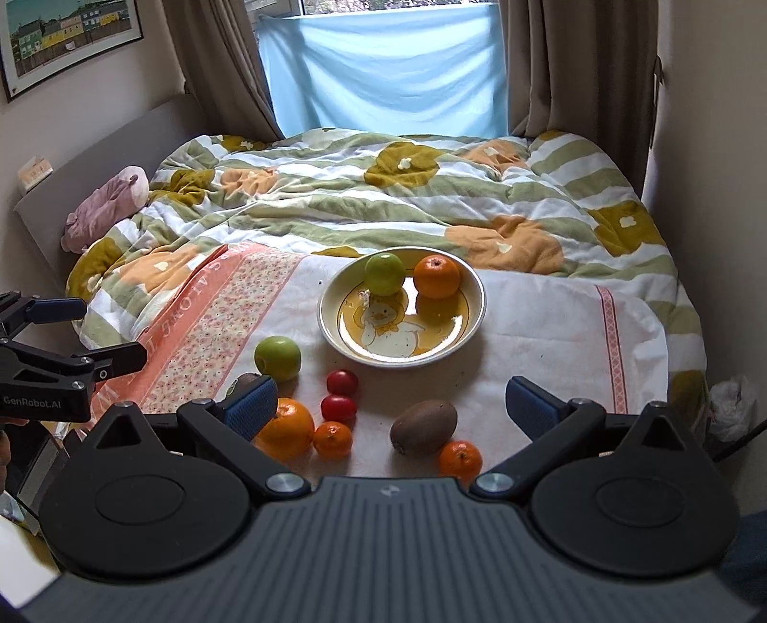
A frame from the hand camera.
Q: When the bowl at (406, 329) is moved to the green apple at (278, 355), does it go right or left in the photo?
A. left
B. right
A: A.
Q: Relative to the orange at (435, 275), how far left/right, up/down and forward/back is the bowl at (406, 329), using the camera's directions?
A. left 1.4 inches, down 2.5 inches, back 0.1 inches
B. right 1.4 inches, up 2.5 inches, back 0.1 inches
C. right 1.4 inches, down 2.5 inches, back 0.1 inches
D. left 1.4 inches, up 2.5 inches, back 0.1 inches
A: A.
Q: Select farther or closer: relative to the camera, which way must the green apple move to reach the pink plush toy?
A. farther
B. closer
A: A.
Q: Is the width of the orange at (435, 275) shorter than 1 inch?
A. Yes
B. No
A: B.
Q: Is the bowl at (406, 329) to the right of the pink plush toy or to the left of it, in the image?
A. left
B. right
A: B.
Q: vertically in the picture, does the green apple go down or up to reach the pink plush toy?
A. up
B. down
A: A.
